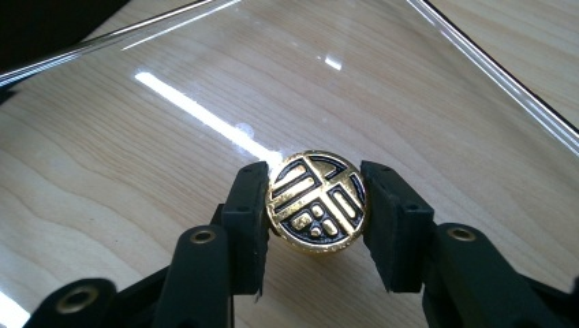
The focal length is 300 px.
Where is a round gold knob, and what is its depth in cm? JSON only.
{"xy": [316, 201], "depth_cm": 8.8}
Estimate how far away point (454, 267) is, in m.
0.058
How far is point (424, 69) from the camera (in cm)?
16.5
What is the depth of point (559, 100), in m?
0.159
